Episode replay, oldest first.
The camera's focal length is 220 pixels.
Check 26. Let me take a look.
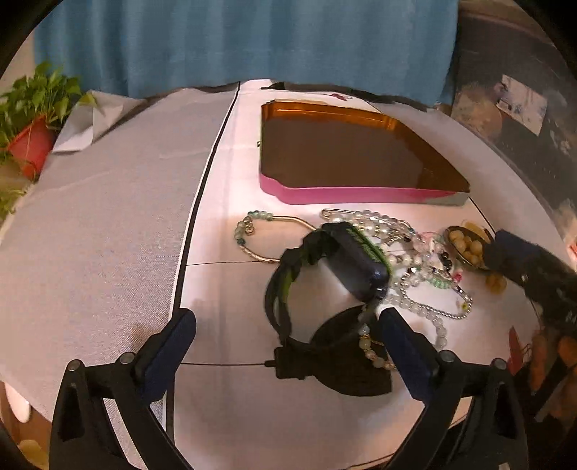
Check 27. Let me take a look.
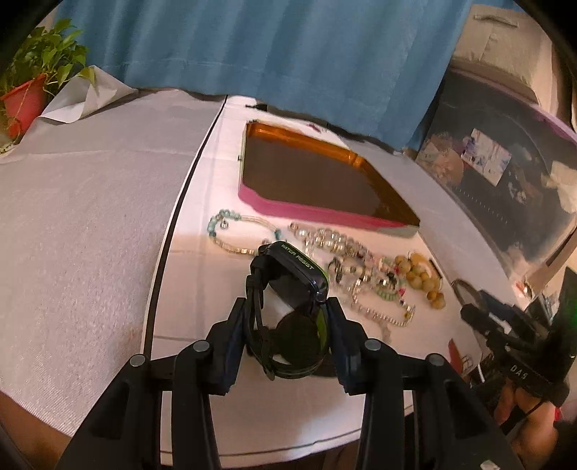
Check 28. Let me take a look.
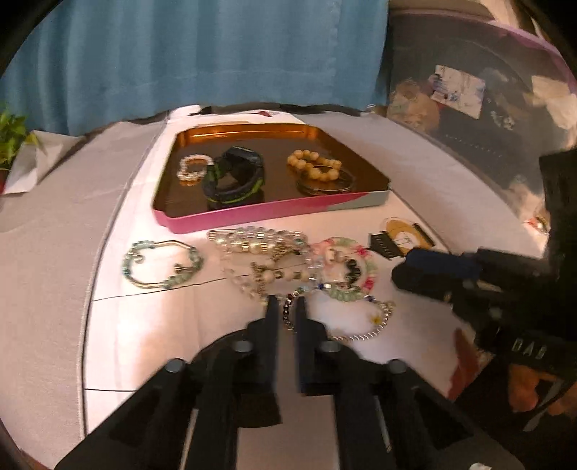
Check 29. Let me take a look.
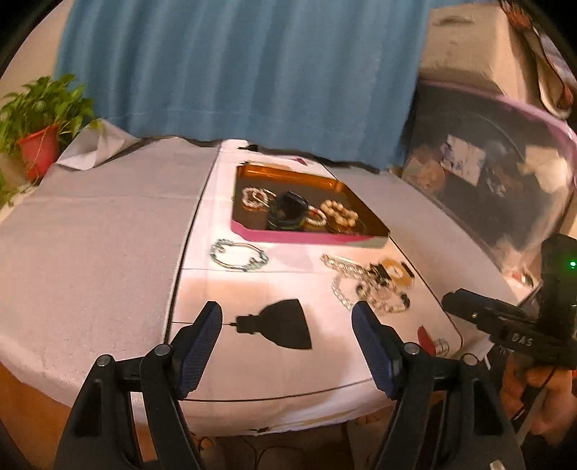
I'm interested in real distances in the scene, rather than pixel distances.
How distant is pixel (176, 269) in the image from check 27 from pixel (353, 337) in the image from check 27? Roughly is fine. Around 5 inches.
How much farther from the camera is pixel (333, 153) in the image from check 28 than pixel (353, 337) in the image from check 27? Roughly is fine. 9 inches.
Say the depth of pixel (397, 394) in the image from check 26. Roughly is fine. Around 4 inches.
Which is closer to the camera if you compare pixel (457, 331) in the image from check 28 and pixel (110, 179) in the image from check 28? Pixel (457, 331) in the image from check 28.
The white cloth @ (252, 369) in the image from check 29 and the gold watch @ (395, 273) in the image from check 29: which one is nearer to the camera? The white cloth.
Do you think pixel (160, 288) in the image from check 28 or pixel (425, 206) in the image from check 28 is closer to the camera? Pixel (160, 288) in the image from check 28.
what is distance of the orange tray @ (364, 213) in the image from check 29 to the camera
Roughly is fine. Around 16 inches.
